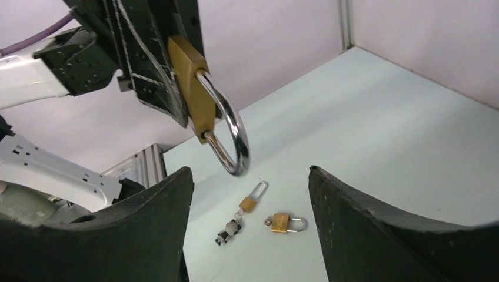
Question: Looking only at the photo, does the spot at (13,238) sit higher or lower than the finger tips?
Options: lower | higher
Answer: lower

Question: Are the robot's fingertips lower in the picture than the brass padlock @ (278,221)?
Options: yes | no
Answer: no

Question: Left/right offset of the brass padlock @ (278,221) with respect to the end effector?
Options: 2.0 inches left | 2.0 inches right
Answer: 2.0 inches right

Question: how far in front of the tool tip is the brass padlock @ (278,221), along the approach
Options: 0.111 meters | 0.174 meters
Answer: 0.111 meters

